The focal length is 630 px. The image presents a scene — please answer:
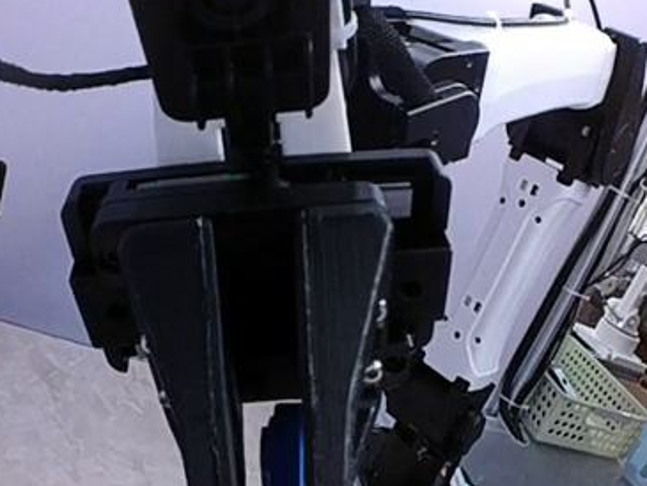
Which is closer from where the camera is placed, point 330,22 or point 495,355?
point 330,22

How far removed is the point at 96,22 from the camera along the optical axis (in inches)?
22.71

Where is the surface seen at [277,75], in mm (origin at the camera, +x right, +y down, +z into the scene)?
(-9, -32, 118)

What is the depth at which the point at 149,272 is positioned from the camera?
0.130 meters

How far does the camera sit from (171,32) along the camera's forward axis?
10.5 cm

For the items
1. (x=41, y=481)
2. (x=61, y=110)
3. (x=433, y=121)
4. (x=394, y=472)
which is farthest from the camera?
(x=61, y=110)

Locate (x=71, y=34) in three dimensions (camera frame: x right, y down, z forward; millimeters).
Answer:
(-250, -214, 575)

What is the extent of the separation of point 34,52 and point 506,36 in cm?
46.8

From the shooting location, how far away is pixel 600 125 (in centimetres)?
43.9

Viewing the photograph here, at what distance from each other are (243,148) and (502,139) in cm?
60.8

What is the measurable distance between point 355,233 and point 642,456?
0.827 metres

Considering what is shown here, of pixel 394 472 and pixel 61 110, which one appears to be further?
pixel 61 110

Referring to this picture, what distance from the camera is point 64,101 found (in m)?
0.598

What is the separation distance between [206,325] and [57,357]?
20.07 inches

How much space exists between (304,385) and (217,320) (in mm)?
22

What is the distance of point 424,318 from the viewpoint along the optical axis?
0.174 m

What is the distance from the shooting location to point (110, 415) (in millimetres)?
517

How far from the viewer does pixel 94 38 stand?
58.2 cm

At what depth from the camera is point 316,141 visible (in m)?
0.162

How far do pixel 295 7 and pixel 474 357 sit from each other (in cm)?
44.0

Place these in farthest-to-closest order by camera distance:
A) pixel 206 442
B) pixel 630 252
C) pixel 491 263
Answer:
pixel 630 252 > pixel 491 263 > pixel 206 442

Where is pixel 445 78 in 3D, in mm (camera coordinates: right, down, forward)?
(56, -75, 276)

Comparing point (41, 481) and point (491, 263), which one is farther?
point (491, 263)
